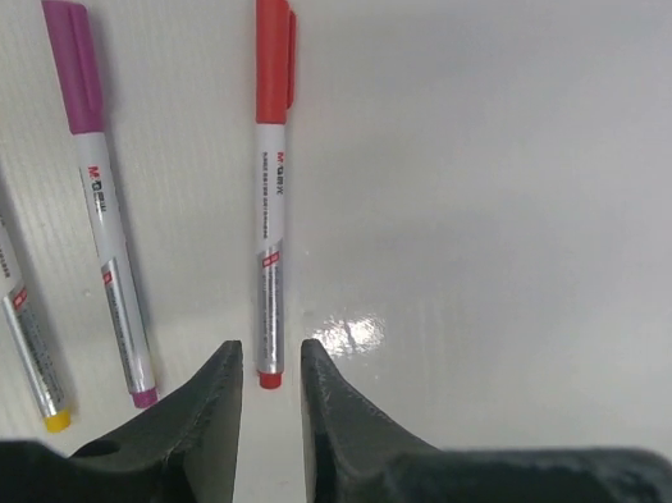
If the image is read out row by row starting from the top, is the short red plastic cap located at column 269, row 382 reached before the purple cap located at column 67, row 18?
No.
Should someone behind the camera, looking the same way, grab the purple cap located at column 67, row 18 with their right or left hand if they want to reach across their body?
Right.
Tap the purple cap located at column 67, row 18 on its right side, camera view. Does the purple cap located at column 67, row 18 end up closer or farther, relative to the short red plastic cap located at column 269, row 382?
Farther.
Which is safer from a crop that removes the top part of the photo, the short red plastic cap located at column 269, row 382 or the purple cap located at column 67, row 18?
The short red plastic cap.
